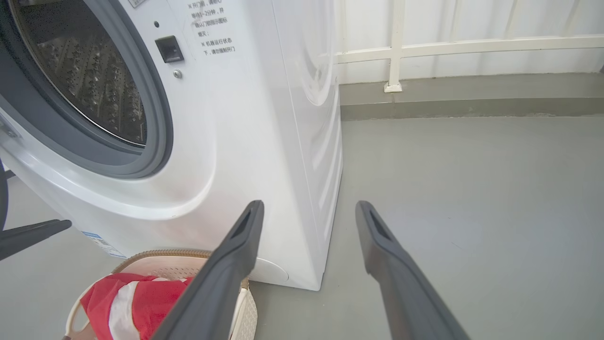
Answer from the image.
1. For this image, determine the depth of the surface at (156, 136). In m, please. Digits only.
0.278
2. Which has the lower depth value, the surface at (72, 142) or the surface at (134, 271)?
surface at (72, 142)
3. Which is closer: the surface at (325, 171), the surface at (218, 205)?
surface at (218, 205)
4. How long would a straight line from the surface at (156, 136) to the surface at (510, 16) be? In m, please. Digits only.
1.072
5. depth of the surface at (553, 121)
In m, please. Digits only.
0.731
